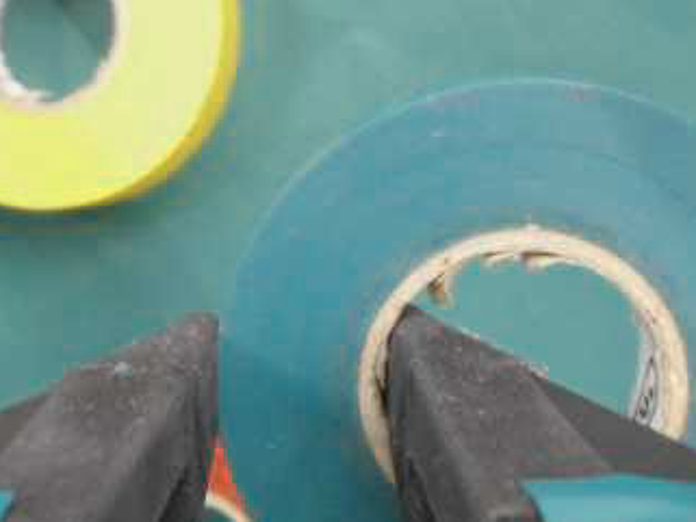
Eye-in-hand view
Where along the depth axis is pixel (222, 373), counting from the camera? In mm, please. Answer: 150 mm
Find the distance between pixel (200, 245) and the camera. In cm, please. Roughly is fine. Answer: 30 cm
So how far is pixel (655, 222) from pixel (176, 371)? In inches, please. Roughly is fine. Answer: 2 in
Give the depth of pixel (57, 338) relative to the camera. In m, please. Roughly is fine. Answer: 0.30 m
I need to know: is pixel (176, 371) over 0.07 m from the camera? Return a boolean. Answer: true
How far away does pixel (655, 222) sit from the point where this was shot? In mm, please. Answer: 143 mm
